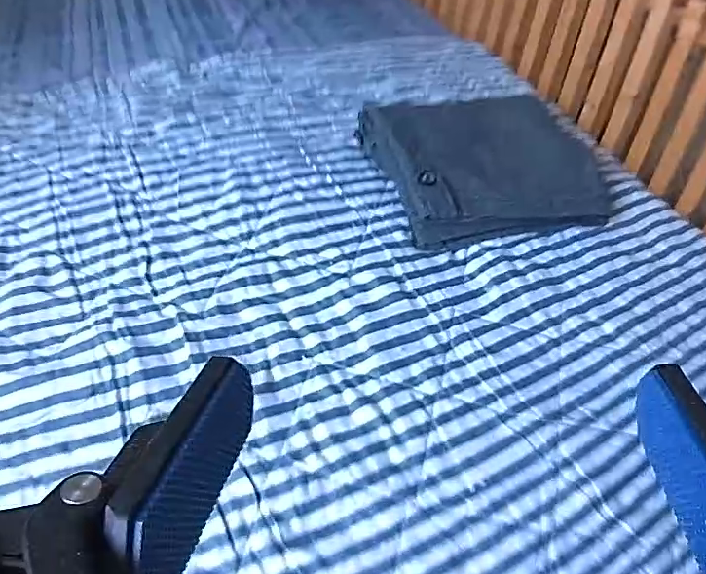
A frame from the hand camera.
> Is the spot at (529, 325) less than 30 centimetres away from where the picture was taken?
no
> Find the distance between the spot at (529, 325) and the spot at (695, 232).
Around 33.7 centimetres.
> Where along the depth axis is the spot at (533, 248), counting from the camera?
Looks like 65.7 centimetres.
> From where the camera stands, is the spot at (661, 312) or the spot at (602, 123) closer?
The spot at (661, 312) is nearer the lens.
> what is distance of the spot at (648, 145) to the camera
Its depth is about 76.1 centimetres.
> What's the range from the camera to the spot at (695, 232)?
Around 71.6 centimetres.
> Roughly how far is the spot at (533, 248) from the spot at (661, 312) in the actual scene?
~16.5 centimetres
